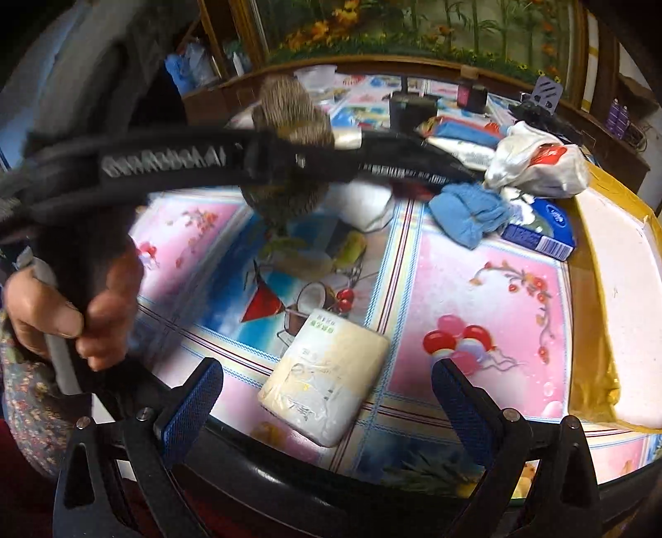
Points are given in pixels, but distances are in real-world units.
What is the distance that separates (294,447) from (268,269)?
0.416 feet

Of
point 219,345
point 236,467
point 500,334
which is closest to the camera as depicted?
point 236,467

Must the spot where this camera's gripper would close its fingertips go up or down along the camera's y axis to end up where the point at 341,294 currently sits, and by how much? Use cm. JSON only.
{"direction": "up", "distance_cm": 3.1}

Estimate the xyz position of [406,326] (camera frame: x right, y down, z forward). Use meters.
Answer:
(0.049, 0.025, 0.150)

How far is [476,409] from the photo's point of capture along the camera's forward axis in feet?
0.228

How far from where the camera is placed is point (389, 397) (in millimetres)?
129

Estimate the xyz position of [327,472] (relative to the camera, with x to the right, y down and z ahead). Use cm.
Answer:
(0.0, 10.1, 11.1)

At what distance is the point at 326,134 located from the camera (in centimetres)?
11.5

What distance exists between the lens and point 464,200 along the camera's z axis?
0.156 metres

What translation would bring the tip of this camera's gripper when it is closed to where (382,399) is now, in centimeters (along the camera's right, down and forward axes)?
(3.0, 2.6, 0.0)

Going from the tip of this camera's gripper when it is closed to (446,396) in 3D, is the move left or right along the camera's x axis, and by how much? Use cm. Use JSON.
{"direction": "right", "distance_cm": 5.0}

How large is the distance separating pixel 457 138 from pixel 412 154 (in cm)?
9.5

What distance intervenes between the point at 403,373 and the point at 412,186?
0.564 ft

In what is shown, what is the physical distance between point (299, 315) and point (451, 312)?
99mm

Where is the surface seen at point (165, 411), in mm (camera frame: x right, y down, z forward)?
(-59, 46, 70)

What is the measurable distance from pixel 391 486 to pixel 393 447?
0.023 meters

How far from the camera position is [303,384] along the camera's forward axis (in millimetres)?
121

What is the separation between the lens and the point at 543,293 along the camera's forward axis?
0.142 m

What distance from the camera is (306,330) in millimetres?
137

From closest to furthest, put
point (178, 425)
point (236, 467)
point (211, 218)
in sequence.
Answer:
point (178, 425) < point (236, 467) < point (211, 218)

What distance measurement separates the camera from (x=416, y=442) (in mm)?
113

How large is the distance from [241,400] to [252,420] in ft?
0.047

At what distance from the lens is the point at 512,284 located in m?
0.152

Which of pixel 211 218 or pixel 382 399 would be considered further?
pixel 211 218

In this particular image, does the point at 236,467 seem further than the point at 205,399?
Yes

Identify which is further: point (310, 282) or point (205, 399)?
point (310, 282)

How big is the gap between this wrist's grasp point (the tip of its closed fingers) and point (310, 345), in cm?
1.1
